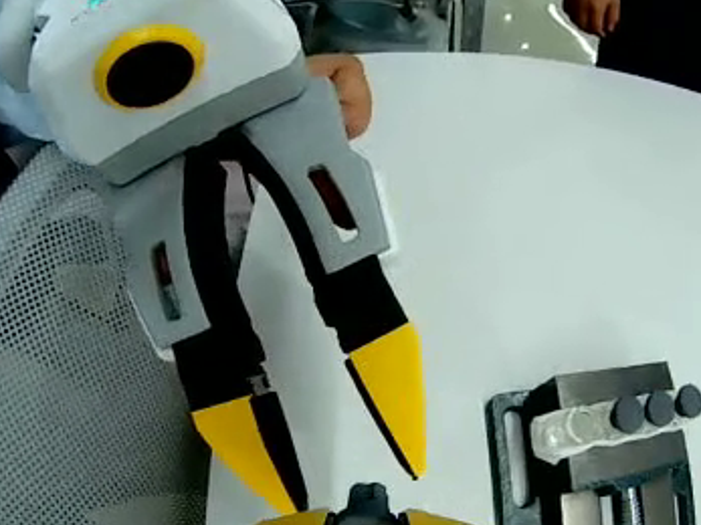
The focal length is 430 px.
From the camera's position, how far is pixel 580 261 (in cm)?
28.6

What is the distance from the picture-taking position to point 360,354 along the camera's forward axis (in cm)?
12.1

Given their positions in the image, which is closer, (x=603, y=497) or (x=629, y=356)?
(x=603, y=497)

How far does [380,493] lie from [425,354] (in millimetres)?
151

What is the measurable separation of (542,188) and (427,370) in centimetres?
18.6

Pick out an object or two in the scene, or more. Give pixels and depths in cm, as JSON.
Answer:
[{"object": "metal vise", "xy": [596, 473], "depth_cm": 16.8}, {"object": "half-hidden dark rubber stopper", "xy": [366, 503], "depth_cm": 11.1}]

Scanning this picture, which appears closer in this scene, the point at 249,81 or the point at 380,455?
the point at 249,81

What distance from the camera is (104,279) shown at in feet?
0.802

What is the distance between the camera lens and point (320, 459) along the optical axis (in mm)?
231

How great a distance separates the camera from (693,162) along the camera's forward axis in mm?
338

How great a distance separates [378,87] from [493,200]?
0.612ft

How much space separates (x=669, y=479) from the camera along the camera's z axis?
0.563ft

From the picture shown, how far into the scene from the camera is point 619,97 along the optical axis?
1.306 feet

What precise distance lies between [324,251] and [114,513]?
0.256 metres

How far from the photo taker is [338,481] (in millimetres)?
222

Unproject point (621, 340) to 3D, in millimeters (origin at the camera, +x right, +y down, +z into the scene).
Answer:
(187, 50, 249)

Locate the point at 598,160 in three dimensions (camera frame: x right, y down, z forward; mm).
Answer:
(229, -100, 342)

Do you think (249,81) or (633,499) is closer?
(249,81)
